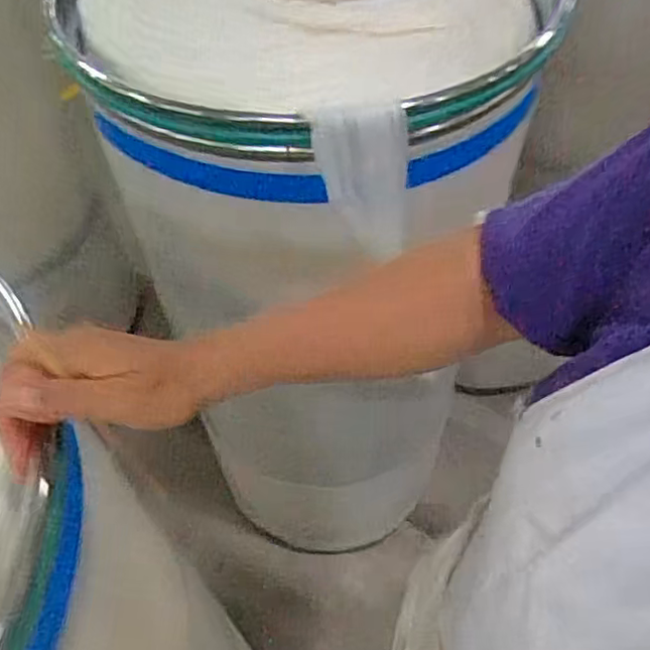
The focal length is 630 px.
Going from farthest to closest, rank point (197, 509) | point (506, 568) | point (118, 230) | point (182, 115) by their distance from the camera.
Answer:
point (118, 230), point (197, 509), point (182, 115), point (506, 568)

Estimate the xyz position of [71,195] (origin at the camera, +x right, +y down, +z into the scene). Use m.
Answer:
(-0.556, -0.278, 1.384)

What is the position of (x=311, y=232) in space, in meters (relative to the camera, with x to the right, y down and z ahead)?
(-0.014, -0.086, 0.614)

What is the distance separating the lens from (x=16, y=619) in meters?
0.338

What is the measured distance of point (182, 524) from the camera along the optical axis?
1.289 metres

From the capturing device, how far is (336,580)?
1.278 m

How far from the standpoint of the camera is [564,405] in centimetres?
29.1

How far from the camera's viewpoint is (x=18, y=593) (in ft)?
1.126

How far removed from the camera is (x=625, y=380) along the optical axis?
0.860 ft

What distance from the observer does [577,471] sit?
10.67 inches

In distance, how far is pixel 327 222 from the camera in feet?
1.965

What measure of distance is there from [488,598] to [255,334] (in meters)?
0.196

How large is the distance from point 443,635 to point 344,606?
37.05 inches

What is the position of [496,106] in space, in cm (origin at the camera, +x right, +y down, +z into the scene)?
(14.7, -18.6, 56.7)

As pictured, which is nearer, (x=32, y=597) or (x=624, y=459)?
(x=624, y=459)

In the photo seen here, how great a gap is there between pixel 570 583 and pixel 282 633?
104.1cm

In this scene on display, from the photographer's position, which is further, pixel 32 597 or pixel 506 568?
pixel 32 597

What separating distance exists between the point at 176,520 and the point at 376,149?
39.32 inches

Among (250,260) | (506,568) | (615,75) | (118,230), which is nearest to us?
(506,568)

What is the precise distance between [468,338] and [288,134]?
0.751 ft

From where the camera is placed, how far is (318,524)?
1.333 meters

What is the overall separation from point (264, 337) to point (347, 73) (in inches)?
13.99

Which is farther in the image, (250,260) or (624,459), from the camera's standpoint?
(250,260)
